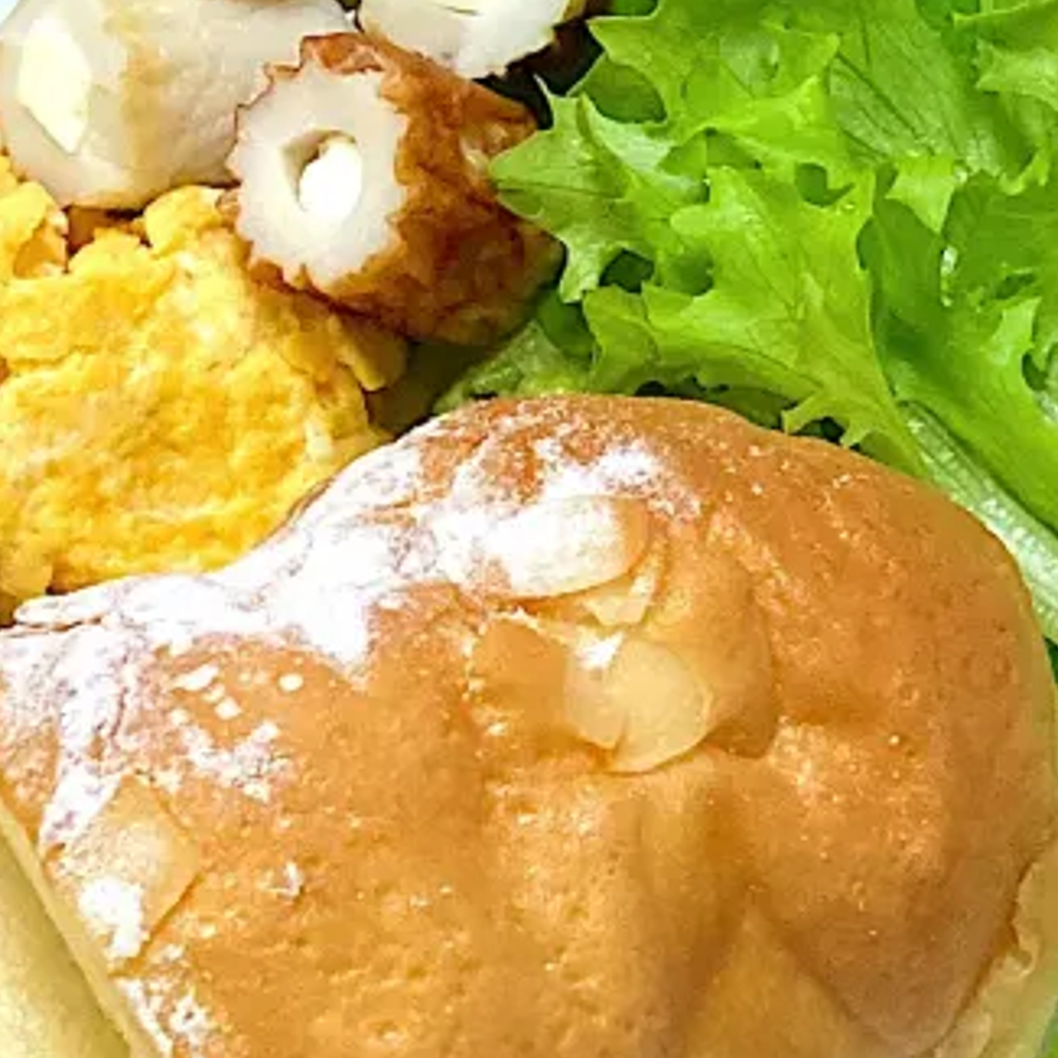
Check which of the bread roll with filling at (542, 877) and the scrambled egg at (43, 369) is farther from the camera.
The scrambled egg lies farther out.
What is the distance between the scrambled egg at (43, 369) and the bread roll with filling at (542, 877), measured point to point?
My estimate is 0.089 m.
